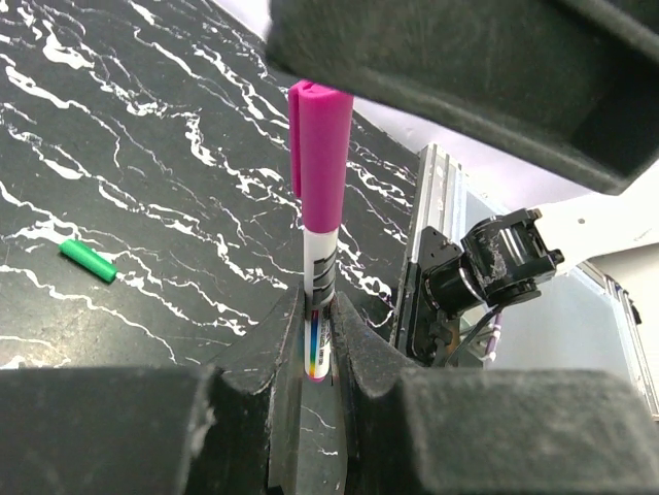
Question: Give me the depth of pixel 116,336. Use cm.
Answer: 28.5 cm.

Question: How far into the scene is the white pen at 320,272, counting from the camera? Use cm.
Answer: 12.4 cm.

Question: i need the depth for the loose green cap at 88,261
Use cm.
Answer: 28.9 cm.

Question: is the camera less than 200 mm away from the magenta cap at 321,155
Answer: Yes.

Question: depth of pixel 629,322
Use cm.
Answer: 81.3 cm.

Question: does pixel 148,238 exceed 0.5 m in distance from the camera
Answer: No.

